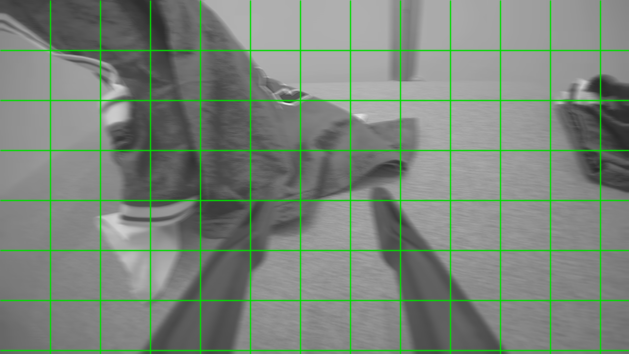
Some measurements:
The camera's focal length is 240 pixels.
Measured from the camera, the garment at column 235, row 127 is 199 mm away.
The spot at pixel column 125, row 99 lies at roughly 149 mm from the camera.
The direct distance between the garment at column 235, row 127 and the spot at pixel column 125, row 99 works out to 75 mm.
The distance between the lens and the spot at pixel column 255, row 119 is 200 mm.
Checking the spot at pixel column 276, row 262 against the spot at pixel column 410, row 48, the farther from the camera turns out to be the spot at pixel column 410, row 48.
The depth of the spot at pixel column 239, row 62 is 205 mm.
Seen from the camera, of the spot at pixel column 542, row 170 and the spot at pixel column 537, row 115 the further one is the spot at pixel column 537, row 115.
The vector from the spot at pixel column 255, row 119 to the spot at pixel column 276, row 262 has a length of 115 mm.
